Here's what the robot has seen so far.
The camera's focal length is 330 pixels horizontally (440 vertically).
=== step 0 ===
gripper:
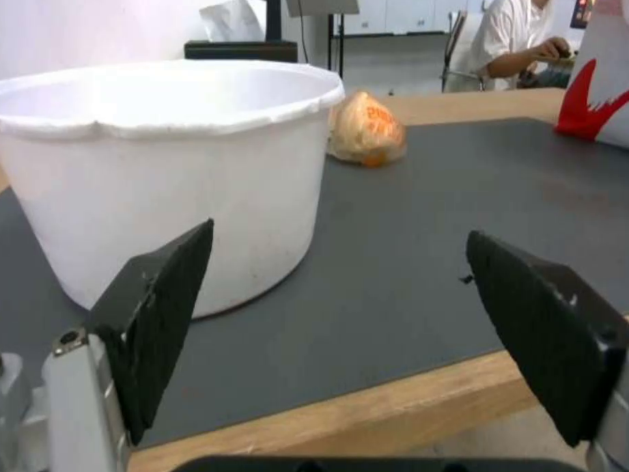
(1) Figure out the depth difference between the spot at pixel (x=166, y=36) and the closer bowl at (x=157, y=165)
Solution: 0.507 metres
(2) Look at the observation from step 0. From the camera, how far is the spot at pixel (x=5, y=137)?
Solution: 0.152 metres
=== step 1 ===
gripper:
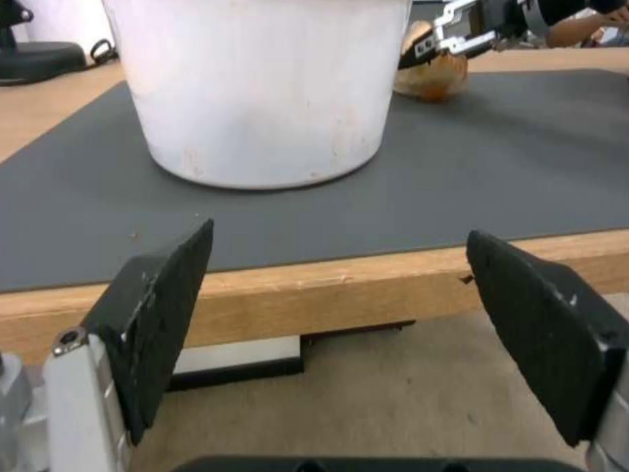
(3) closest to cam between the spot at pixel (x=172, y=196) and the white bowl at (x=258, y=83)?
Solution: The white bowl at (x=258, y=83)
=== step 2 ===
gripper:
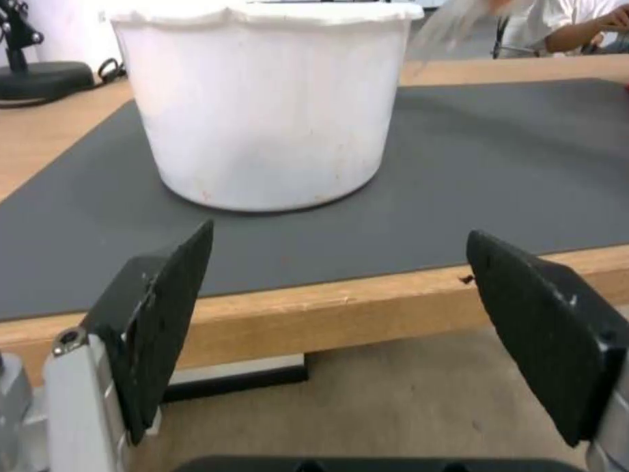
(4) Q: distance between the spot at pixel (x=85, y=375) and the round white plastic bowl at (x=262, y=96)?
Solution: 0.143 metres
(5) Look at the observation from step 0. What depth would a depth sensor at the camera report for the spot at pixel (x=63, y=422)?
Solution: 0.061 metres
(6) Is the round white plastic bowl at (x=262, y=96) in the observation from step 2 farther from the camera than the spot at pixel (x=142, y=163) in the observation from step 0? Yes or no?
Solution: Yes
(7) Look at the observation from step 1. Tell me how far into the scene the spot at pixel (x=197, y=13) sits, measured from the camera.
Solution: 0.164 metres
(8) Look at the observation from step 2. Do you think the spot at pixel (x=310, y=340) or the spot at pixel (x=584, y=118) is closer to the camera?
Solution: The spot at pixel (x=310, y=340)
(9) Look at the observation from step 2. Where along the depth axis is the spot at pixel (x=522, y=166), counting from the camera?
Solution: 0.293 metres
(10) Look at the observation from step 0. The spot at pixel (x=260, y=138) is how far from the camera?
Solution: 0.163 metres
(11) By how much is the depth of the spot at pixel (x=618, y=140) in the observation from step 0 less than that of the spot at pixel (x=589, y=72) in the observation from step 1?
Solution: 0.097 metres
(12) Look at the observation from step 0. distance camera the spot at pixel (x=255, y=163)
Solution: 0.168 metres
